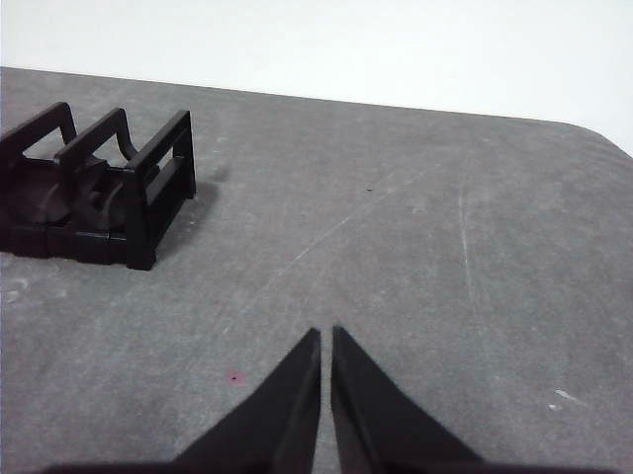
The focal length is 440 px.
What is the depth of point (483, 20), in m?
0.626
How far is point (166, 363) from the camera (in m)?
0.252
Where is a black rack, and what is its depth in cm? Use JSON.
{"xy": [80, 207], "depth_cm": 30.6}
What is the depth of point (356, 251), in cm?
36.2
